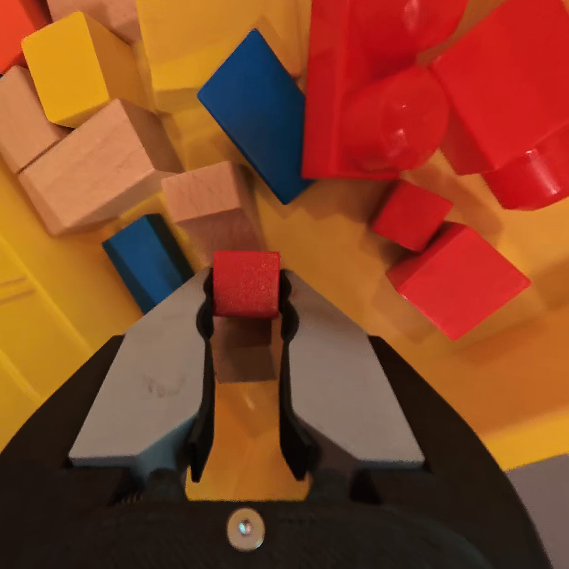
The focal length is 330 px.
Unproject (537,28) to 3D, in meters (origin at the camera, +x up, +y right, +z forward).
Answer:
(0.068, 0.066, 0.100)

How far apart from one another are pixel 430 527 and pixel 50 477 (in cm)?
6.7

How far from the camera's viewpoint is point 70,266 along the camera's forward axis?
14.0cm

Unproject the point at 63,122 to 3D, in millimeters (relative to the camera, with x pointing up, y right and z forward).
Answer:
(65, -89, 125)

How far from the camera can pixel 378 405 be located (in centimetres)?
7.5

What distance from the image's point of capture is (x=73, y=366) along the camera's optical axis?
12.0 cm

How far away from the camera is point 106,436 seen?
6.2 centimetres

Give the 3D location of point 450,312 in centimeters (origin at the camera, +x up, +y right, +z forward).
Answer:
(-1.0, 5.8, 12.3)

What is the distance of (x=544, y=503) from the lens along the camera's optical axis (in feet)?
0.563

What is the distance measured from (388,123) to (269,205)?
0.067 metres

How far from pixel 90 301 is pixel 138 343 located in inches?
2.84

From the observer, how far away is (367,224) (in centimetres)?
14.9

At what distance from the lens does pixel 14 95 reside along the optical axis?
0.124m

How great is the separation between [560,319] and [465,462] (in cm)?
10.8

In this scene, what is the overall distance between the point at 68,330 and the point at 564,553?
0.868ft

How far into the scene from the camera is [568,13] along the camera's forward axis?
0.323 ft

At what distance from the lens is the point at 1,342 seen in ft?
0.335

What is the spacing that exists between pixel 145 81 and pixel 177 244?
72 mm
